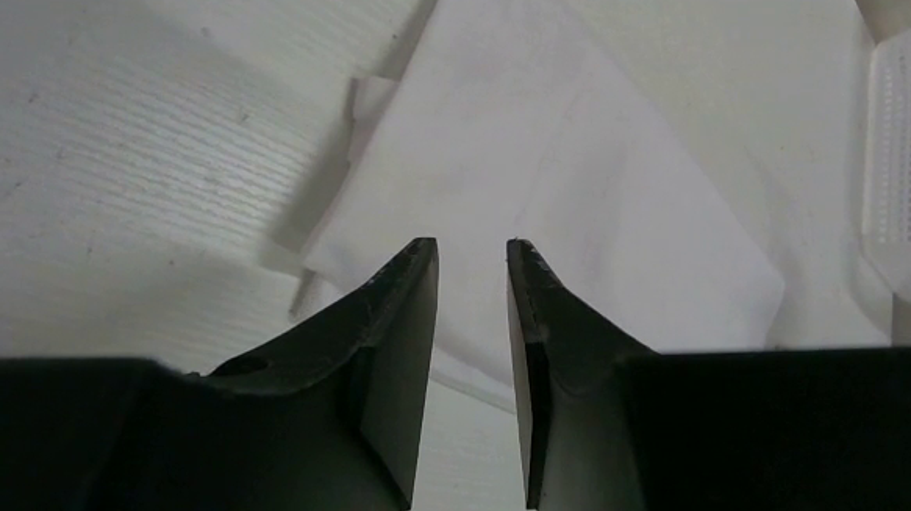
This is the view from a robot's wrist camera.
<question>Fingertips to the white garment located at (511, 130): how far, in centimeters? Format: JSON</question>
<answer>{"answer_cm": 12.1}</answer>
